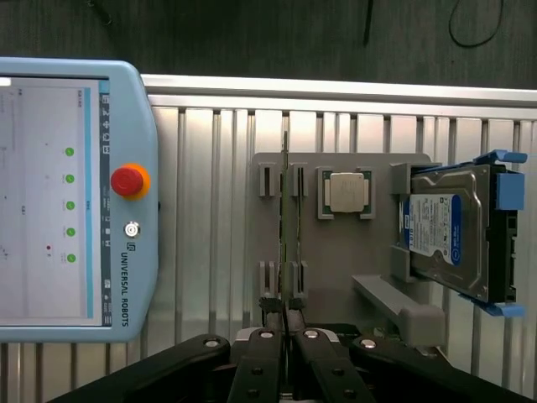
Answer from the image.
Q: If this image were rotated 180 degrees, on which side of the hard drive would the square silver processor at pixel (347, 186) be, right or left?
A: right
Q: Would pulling the hard drive toward the square silver processor mean dragging it to the left in the image?
A: yes
